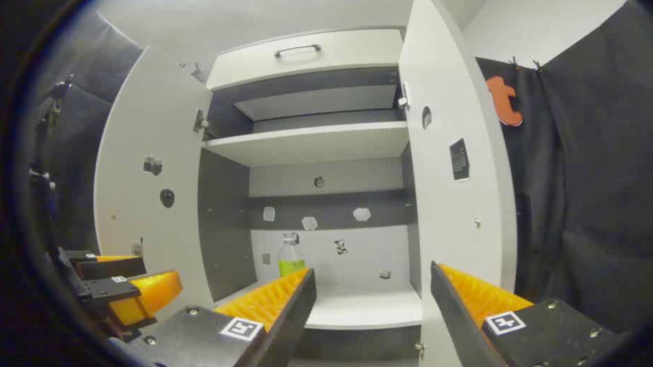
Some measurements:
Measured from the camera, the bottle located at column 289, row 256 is 54 centimetres away.
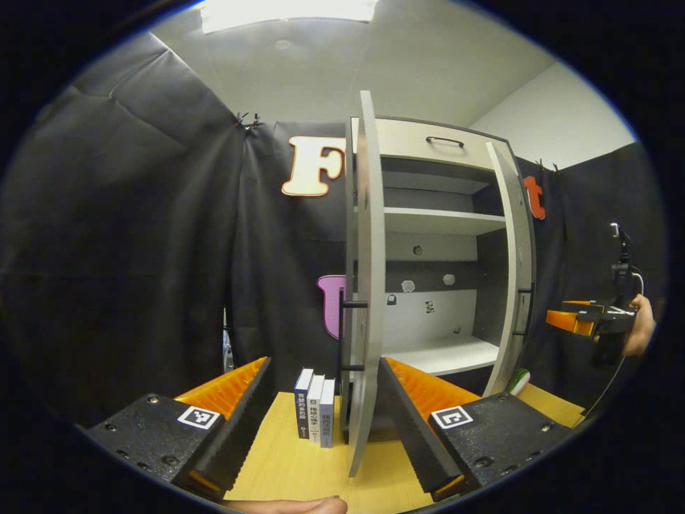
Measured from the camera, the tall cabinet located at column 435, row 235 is 76 centimetres away.
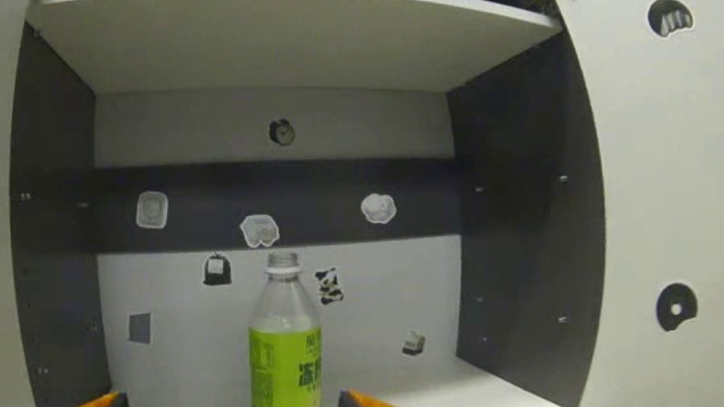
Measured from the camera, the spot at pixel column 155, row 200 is 46 centimetres away.
